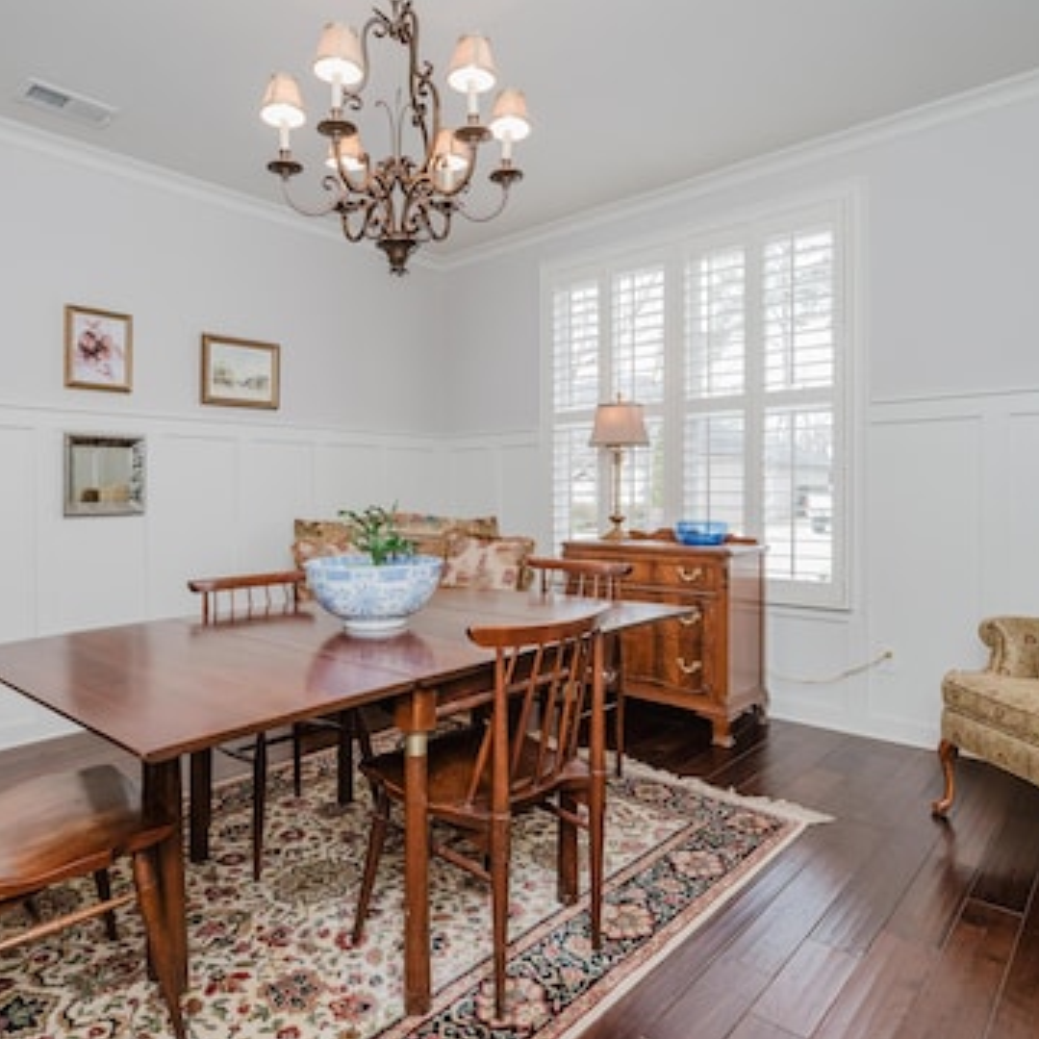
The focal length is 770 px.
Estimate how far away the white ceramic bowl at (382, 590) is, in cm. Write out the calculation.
Edges: (304, 576), (441, 576)
Physical span ~ 39.3 cm
Span in the image = 441 - 304 = 137 px
Distance from the camera = focal length * physical span / span in the image = 770 * 39.3 / 137 = 220.9 cm
